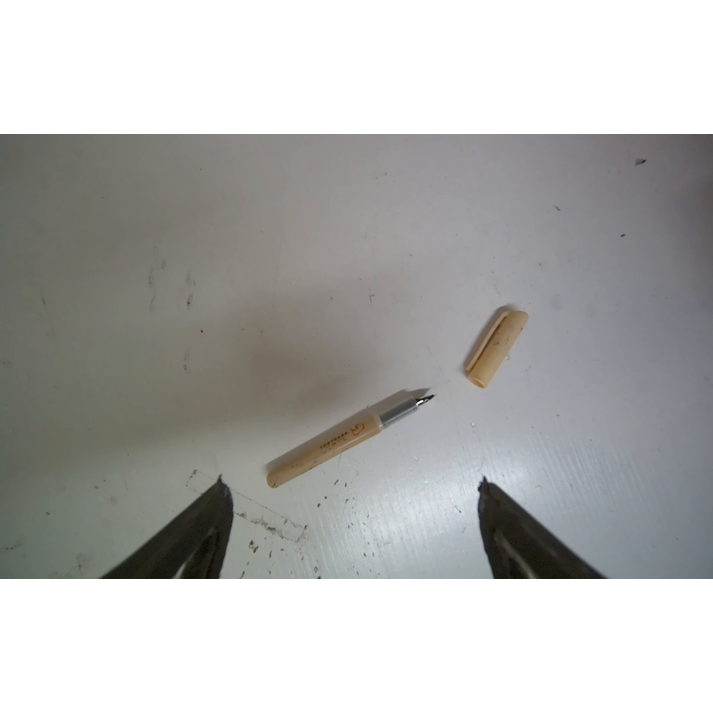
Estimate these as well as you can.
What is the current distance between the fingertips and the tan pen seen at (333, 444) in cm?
7.1 centimeters.
